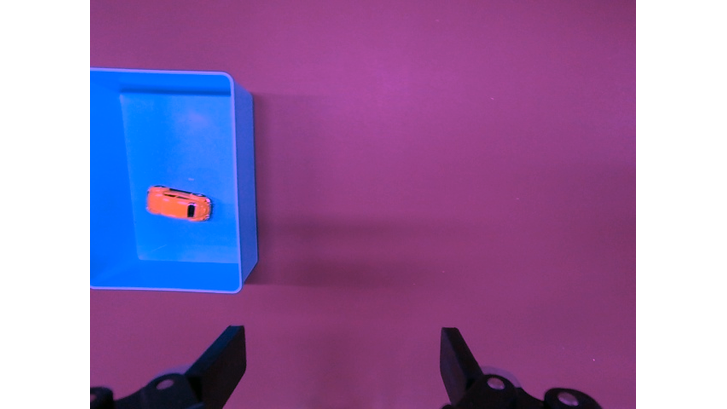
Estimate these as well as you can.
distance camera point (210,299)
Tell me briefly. Roughly 61.7 centimetres.
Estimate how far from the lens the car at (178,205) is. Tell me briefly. The depth is 54.8 centimetres.
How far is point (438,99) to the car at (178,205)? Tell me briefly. I'd say 46.8 centimetres.
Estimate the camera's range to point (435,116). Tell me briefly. Estimated at 55.2 centimetres.
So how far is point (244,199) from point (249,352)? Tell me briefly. Straight line: 31.9 centimetres.
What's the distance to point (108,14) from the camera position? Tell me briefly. About 52.7 centimetres from the camera.
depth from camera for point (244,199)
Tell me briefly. 51.6 centimetres or so.
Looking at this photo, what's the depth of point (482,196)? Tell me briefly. The camera is 57.7 centimetres from point (482,196).
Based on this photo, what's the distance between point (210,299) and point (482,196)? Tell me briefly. About 53.3 centimetres.
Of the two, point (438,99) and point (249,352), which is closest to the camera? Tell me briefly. Looks like point (438,99).
